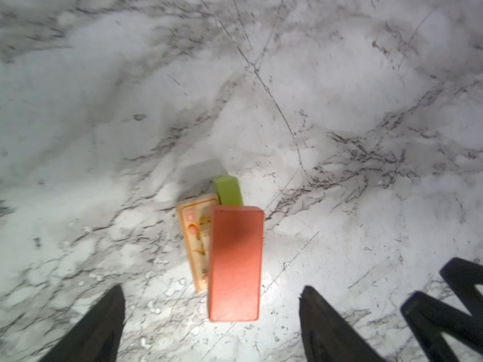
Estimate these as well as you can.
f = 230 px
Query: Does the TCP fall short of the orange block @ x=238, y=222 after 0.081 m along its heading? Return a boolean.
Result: False
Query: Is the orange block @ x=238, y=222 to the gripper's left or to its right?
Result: Right.
